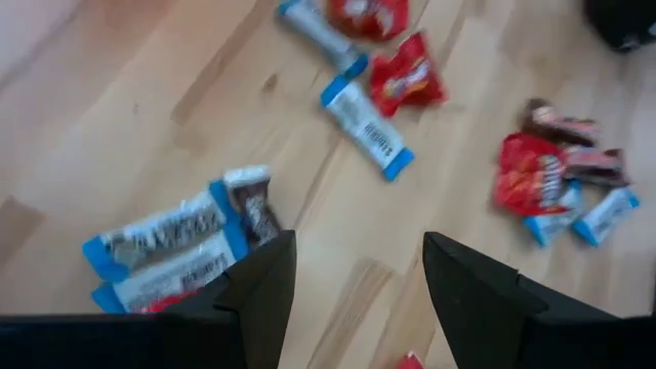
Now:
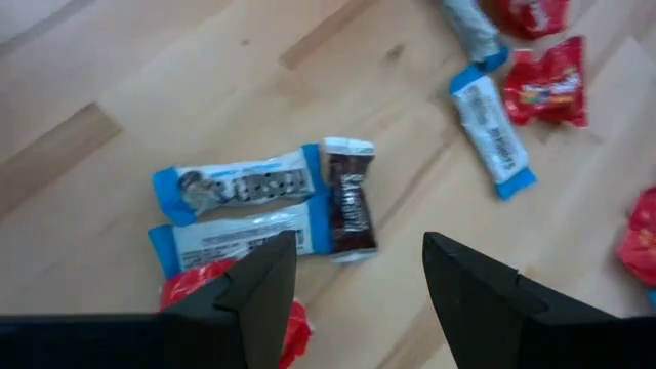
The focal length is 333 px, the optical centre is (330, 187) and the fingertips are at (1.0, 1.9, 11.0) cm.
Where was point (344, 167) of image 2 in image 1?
[247, 193]
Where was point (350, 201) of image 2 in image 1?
[257, 220]
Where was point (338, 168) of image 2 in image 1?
[242, 195]
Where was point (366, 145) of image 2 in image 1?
[260, 172]
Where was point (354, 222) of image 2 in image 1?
[266, 235]
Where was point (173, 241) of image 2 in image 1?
[116, 296]
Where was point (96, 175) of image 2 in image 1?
[31, 261]
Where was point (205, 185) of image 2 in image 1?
[129, 245]
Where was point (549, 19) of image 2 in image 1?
[394, 23]
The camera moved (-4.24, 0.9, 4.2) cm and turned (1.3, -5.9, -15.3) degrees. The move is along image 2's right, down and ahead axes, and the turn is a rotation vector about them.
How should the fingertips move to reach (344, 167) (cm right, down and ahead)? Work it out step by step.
Same point in image 1: (247, 193)
Lens distortion: small
With the camera's turn undone = (247, 193) rotated by (-1.3, 5.9, 15.3) degrees = (283, 183)
Shift in x = 283 - 344 = -61 px
Pixels from centre = 283 - 330 = -47 px
Depth = (focal length * move right - pixels from centre * move ahead) / shift = (333 * (-4.24) - (-47) * 4.2) / (-61) = (-1411.92 - (-197.4)) / (-61) = -1214.52 / (-61) = 19.9 cm
Right of the camera = (x - centre x) * depth / focal length = (344 - 330) * 19.9 / 333 = 0.8 cm
Down from the camera = (y - centre y) * depth / focal length = (167 - 187) * 19.9 / 333 = -1.2 cm
Offset = (right, down, depth) - fingertips = (0.8, -1.2, 19.9) - (1.0, 1.9, 11.0) = (-0.2, -3.1, 8.9) cm
Between the fingers? no
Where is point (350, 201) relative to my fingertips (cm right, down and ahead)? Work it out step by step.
Same point in image 1: (257, 220)
Lens distortion: small
With the camera's turn undone = (257, 220) rotated by (-1.3, 5.9, 15.3) degrees = (285, 211)
Shift in x = 285 - 350 = -65 px
Pixels from centre = 285 - 330 = -45 px
Depth = (focal length * move right - pixels from centre * move ahead) / shift = (333 * (-4.24) - (-45) * 4.2) / (-65) = (-1411.92 - (-189)) / (-65) = -1222.92 / (-65) = 18.8 cm
Right of the camera = (x - centre x) * depth / focal length = (350 - 330) * 18.8 / 333 = 1.1 cm
Down from the camera = (y - centre y) * depth / focal length = (201 - 187) * 18.8 / 333 = 0.8 cm
Offset = (right, down, depth) - fingertips = (1.1, 0.8, 18.8) - (1.0, 1.9, 11.0) = (0.1, -1.1, 7.8) cm
Between the fingers? no
